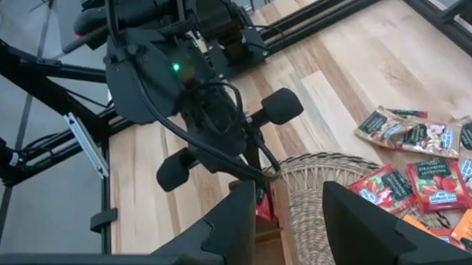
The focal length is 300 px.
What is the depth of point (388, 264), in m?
0.062
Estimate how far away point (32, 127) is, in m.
2.444
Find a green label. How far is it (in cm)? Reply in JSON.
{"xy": [470, 137], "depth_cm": 44.0}
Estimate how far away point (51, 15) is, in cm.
331.4
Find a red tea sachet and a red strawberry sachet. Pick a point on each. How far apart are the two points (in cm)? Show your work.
Red tea sachet: pixel (441, 194), depth ≈ 40.9 cm
Red strawberry sachet: pixel (384, 188), depth ≈ 43.8 cm
Difference in the image plane ≈ 6.7 cm
Depth difference = 43.8 - 40.9 = 2.9 cm
Distance = √(difference in the image plane² + depth difference²) = √(6.7² + 2.9²) = 7.3 cm
